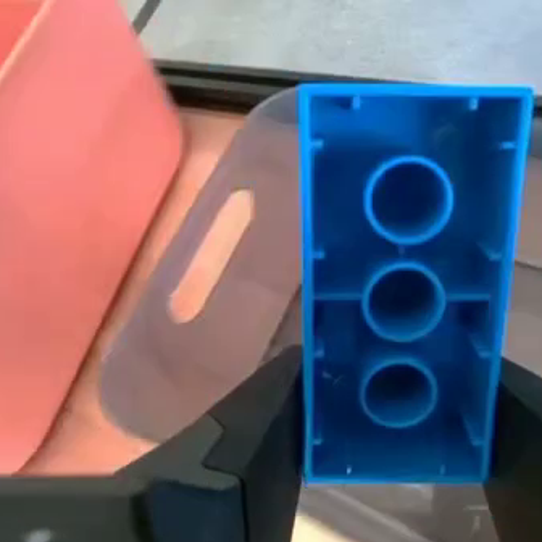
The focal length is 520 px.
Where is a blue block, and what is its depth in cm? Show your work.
Pixel: (428, 275)
Opposite edges: (416, 86), (416, 481)
Apparent span = 481 − 86 = 395 px
Actual span ≈ 6.4 cm
Depth = focal length × actual span / apparent span = 520 × 6.4 / 395 = 8.4 cm
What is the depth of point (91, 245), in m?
0.252
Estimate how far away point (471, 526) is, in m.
0.178
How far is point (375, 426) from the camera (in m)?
0.096
